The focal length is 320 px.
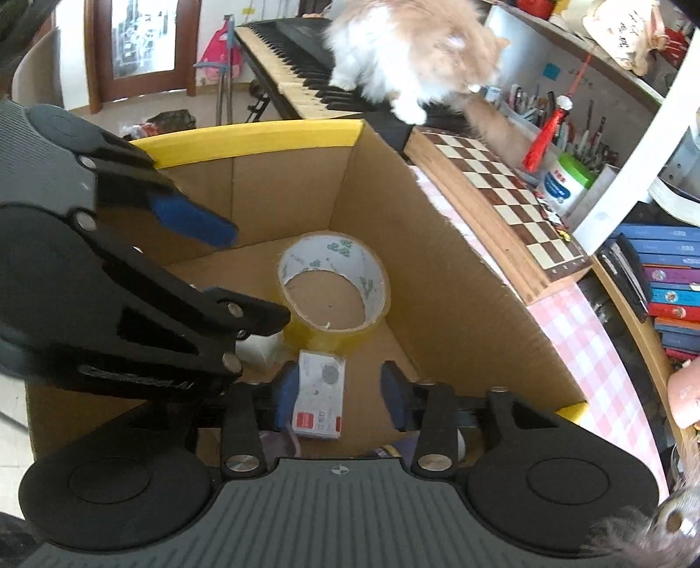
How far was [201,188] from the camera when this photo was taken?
0.661ft

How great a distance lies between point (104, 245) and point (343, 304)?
199mm

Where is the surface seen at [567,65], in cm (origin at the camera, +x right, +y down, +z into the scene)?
(53.9, -52.9, 48.3)

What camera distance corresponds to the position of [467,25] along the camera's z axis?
0.312 metres

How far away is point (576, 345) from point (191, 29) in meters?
2.591

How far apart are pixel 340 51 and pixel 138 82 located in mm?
2359

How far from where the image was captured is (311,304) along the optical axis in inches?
9.99

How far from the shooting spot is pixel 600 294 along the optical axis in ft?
1.265

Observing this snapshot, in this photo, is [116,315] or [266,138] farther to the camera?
[266,138]

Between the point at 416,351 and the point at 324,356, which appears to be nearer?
the point at 324,356

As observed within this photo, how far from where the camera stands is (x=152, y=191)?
0.126 meters

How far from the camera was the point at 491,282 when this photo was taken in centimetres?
15.8

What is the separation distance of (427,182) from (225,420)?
405mm

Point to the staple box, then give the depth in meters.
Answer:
(320, 402), 0.190 meters

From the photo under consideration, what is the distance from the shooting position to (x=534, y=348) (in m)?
0.139

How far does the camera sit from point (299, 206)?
0.263 meters

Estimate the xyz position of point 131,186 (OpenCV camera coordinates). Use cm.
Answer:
(-8.9, -4.5, 11.5)
